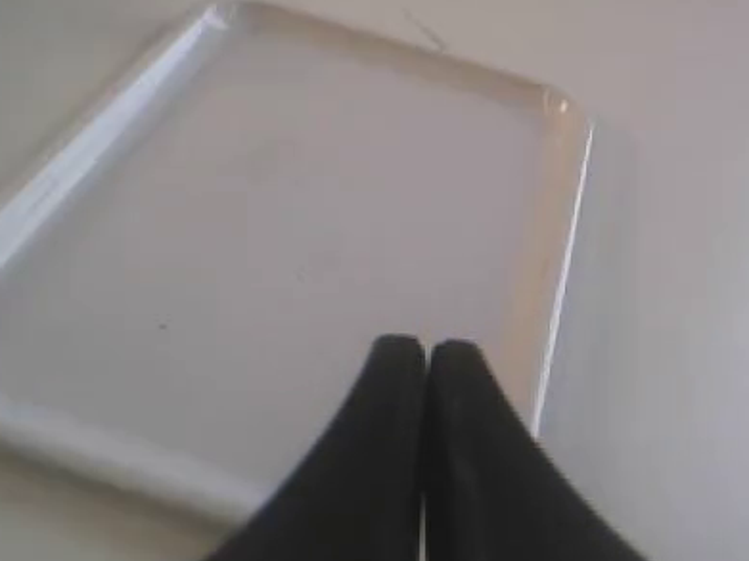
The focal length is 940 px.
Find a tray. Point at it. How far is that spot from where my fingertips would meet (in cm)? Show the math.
Where the fingertips would meet: pixel (425, 400), depth: about 12.0 cm
Tray: pixel (297, 186), depth: about 39.5 cm
Forward = object depth - fingertip depth = 39.5 - 12.0 = 27.5 cm
Right of the fingertips: about -5.5 cm
Down from the fingertips: about -1.6 cm
Straight-line distance = sqrt(forward^2 + right^2 + down^2) = sqrt(27.5^2 + (-5.5)^2 + (-1.6)^2) = 28.1 cm
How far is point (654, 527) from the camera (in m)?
0.295
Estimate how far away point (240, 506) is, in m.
0.276
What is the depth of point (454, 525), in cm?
8.0
